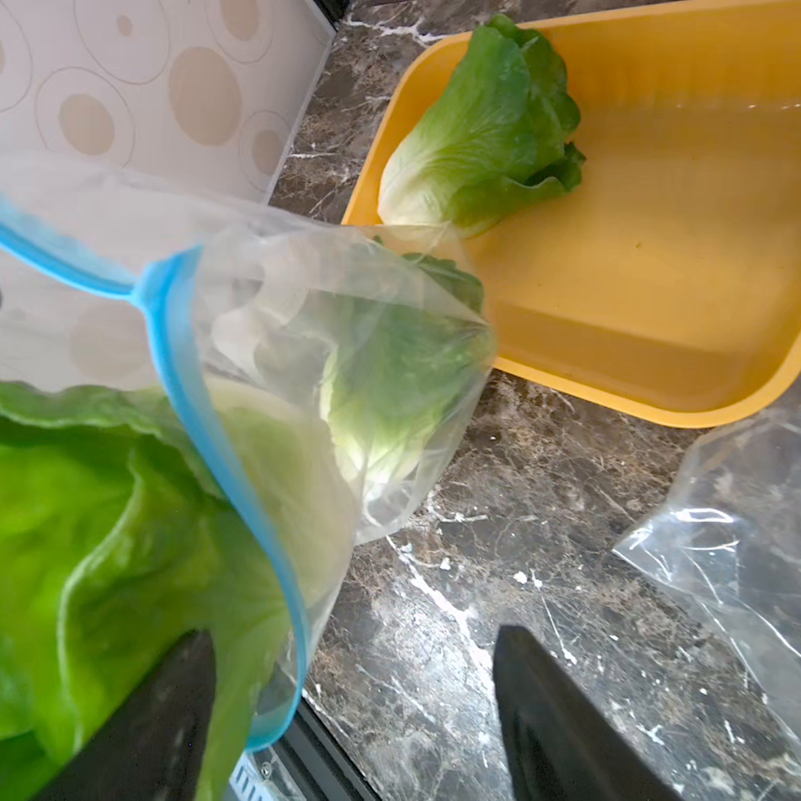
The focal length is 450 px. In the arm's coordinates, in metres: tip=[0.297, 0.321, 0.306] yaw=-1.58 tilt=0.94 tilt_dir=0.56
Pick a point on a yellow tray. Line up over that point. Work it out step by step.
Yellow tray: pixel (719, 208)
Going straight down, the gripper lands at: (592, 575)
Error right in the picture ~ 0.112 m
Error up in the picture ~ 0.233 m
Picture right, in the arm's axes = (cos(yaw), sin(yaw)) = (cos(-1.58), sin(-1.58)) = (-0.009, -1.000)
Picture up, in the arm's axes = (-sin(yaw), cos(yaw)) = (1.000, -0.009)
Move = error right * picture right + error up * picture up = 0.112 * (-0.009, -1.000) + 0.233 * (1.000, -0.009) = (0.232, -0.114) m
New position = tip + move = (0.297, 0.321) + (0.232, -0.114) = (0.529, 0.207) m
Length of the move = sqrt(0.232**2 + (-0.114)**2) = 0.258 m
Lined up before the move (within 0.02 m)? 0.258 >= 0.02, so no
